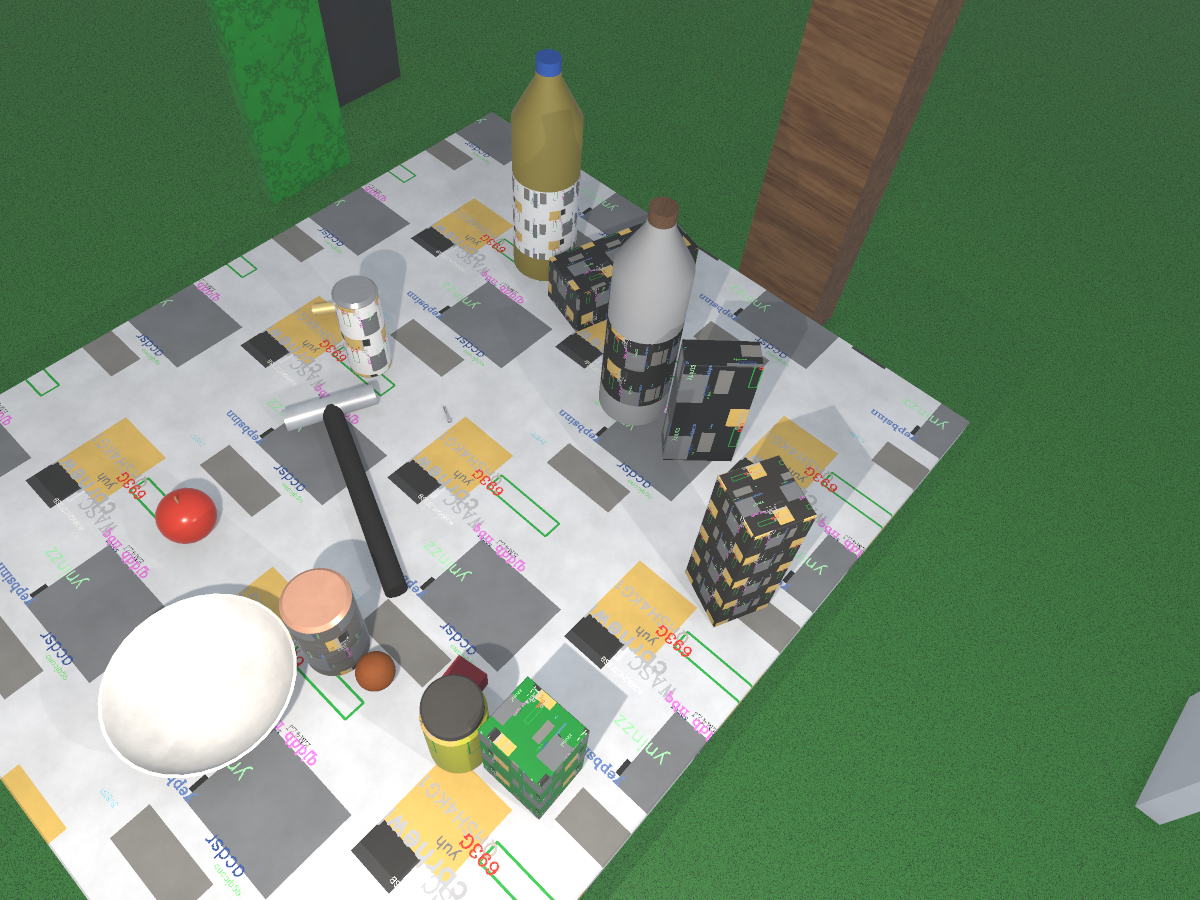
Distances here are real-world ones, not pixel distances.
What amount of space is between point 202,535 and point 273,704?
210mm

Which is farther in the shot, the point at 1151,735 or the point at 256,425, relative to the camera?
the point at 1151,735

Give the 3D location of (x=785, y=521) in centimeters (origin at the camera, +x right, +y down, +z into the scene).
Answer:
(16.8, 6.5, 79.0)

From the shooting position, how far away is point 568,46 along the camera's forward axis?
316.2 cm

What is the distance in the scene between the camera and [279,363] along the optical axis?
111.0cm

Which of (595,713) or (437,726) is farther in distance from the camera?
(595,713)

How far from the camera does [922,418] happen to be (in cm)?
113.1

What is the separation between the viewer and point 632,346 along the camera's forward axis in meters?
0.973

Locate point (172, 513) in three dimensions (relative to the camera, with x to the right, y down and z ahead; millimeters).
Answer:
(-452, 67, 920)

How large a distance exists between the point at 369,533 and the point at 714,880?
3.643 feet

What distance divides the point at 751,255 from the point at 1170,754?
1.489 m

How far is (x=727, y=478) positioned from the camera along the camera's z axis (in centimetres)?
81.1

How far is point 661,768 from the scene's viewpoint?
862mm

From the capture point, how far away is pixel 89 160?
2.650 meters

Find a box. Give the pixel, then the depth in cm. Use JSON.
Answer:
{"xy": [533, 746], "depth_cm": 73.9}

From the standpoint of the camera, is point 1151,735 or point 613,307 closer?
point 613,307

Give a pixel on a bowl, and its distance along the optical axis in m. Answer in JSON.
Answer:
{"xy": [197, 685], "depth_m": 0.872}

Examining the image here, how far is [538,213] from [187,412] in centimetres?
50.0

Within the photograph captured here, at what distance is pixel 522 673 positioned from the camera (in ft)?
2.972
